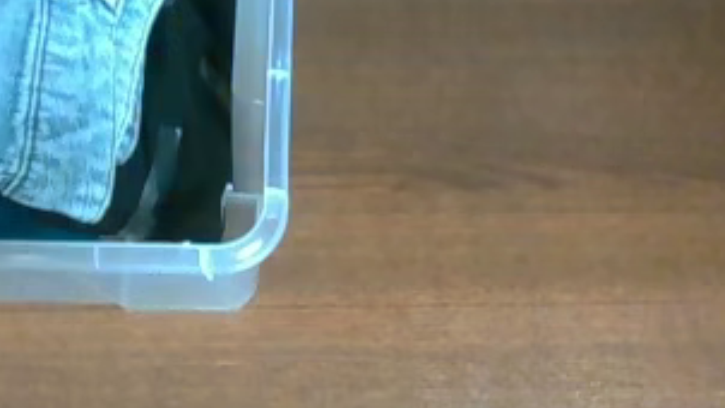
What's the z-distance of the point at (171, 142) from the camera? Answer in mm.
Approximately 381 mm
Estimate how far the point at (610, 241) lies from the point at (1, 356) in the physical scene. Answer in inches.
Approximately 14.0 in
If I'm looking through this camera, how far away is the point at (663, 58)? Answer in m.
Approximately 0.526 m
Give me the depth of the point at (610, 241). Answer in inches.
Approximately 18.5 in
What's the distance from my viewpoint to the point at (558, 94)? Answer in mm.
Approximately 508 mm
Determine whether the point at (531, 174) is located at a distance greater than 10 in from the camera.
Yes
